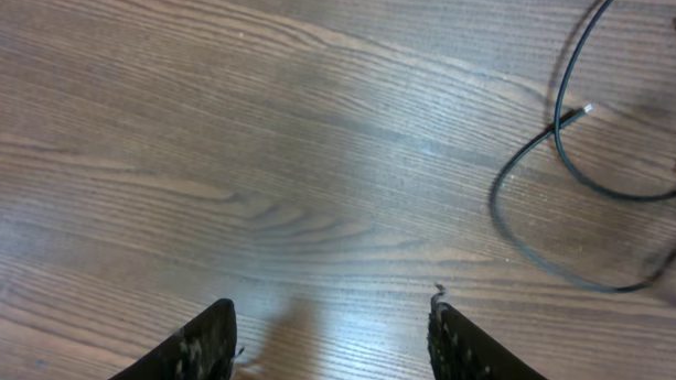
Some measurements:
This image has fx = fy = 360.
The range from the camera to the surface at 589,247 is 13.3 in.
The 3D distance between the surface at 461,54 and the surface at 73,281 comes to 16.9 in.
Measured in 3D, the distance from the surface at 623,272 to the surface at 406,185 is 9.0 in.
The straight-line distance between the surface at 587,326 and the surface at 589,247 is 3.3 in.
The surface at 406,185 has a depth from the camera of 13.0 in.
